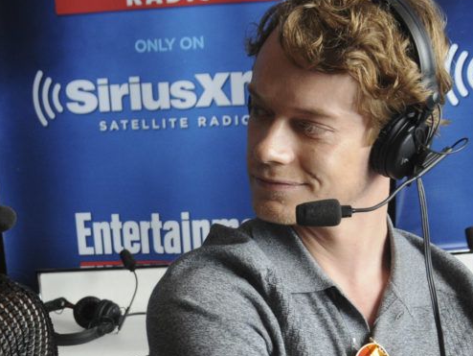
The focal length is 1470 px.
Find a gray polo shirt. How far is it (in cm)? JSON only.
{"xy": [311, 354], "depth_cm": 146.0}
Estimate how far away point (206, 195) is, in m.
2.762
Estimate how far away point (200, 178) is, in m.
2.755
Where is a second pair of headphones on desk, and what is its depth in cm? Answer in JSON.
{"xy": [92, 313], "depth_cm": 241.1}
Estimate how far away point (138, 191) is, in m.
2.795
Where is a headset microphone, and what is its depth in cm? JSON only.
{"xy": [339, 211], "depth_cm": 145.4}
